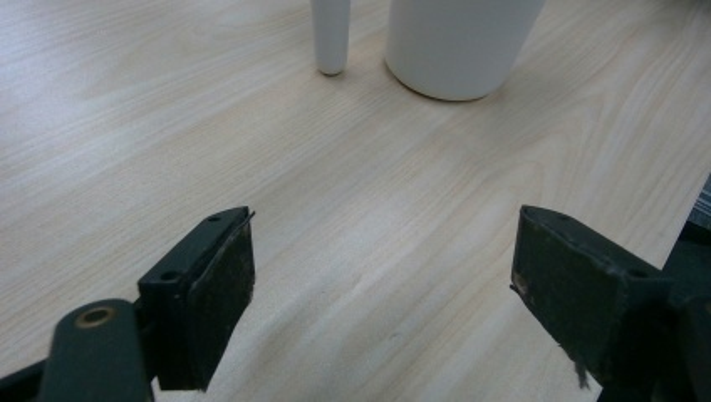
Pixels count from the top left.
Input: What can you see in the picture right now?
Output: I see a light wood-grain surface with two pale objects standing at the top, one narrow and one wide, and the dark jaws of my gripper on either side.
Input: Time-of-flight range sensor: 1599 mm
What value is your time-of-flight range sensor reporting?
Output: 1599 mm
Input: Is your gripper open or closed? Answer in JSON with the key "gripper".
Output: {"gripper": "open"}
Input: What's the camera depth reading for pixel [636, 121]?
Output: around 200 mm
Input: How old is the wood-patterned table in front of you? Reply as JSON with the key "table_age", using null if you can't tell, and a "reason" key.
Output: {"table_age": null, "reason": "The age of the table can't be told from a photo."}
